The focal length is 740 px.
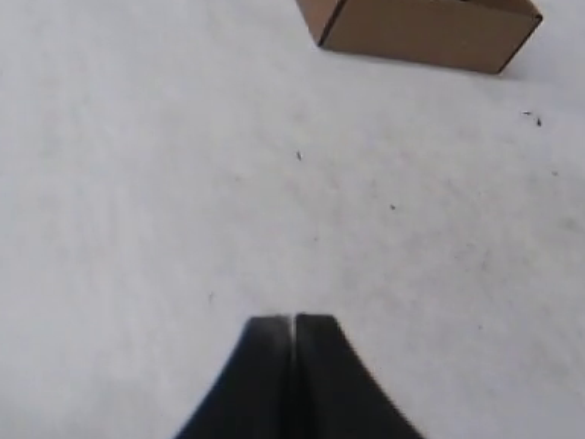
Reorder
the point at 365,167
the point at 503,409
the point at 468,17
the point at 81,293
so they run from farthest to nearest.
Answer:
the point at 468,17 > the point at 365,167 > the point at 503,409 > the point at 81,293

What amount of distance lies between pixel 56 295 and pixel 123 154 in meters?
0.08

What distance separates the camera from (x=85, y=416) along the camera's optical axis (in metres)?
0.25

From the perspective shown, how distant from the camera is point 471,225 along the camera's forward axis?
401mm

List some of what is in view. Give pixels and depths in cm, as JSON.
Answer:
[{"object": "white cloth", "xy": [28, 135], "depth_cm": 31.5}]

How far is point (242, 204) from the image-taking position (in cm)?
34.1

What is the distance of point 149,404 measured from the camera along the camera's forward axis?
0.26 m

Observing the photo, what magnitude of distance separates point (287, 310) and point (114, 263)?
0.243ft

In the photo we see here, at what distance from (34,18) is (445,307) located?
0.806 ft

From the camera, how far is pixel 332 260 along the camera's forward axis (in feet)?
1.12

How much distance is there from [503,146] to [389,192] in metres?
0.12

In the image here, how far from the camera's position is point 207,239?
1.049ft

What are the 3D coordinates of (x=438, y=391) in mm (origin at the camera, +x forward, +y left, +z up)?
(320, -61, -72)

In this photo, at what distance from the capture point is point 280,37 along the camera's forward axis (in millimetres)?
444

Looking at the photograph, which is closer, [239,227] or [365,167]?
[239,227]

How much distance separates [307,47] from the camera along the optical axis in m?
0.45

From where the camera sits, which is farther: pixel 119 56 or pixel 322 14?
pixel 322 14

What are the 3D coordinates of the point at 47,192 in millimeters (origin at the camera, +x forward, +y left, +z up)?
(301, 100, 11)
